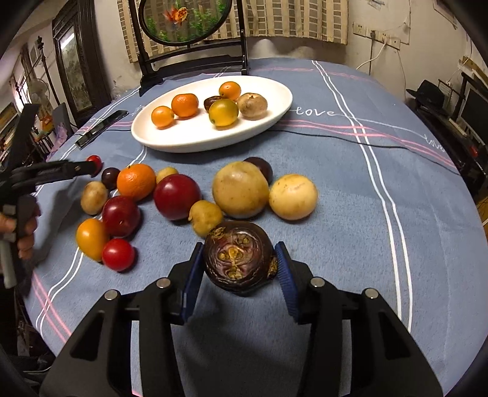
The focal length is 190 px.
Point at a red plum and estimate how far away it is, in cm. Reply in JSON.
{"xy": [177, 197], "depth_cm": 14.2}
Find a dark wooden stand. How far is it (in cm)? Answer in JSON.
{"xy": [192, 64], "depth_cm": 46.9}
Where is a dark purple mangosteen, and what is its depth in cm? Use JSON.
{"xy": [239, 258], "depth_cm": 10.1}
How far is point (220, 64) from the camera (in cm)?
46.6
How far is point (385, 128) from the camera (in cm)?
21.6
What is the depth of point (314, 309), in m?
0.061
